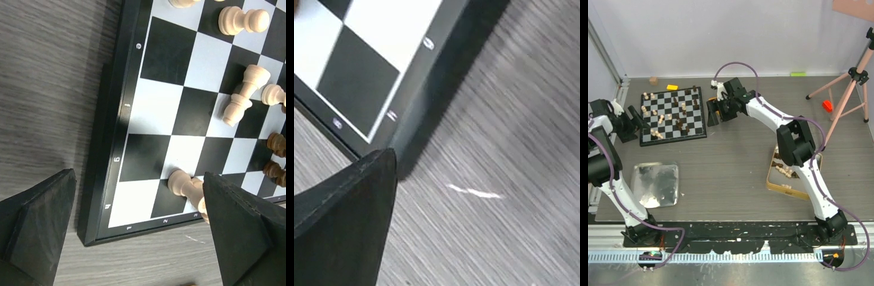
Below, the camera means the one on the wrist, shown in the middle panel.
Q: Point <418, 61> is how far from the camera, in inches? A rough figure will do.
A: 7in
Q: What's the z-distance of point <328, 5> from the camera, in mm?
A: 188mm
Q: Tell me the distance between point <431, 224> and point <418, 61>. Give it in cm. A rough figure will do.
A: 7cm
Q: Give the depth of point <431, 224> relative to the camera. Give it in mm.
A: 205mm
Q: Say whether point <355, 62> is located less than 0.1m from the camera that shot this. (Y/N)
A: N
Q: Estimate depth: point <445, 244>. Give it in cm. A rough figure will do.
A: 20cm
